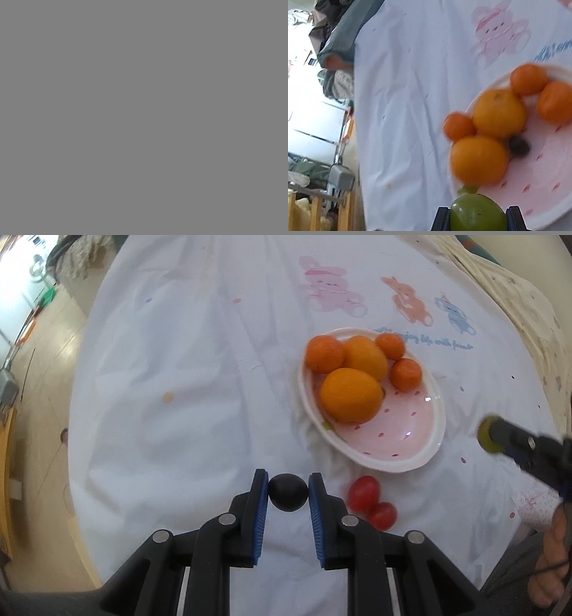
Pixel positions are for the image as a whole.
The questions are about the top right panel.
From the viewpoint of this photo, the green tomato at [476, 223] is 9.9 cm away.
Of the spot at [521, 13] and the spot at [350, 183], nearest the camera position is the spot at [521, 13].
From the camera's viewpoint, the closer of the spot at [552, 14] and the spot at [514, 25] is the spot at [552, 14].
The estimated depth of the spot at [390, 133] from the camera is 45.4 cm.
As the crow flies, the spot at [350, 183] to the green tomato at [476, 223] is 198.2 cm.
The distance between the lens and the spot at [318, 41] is 86.3 cm.
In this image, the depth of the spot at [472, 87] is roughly 35.5 cm.
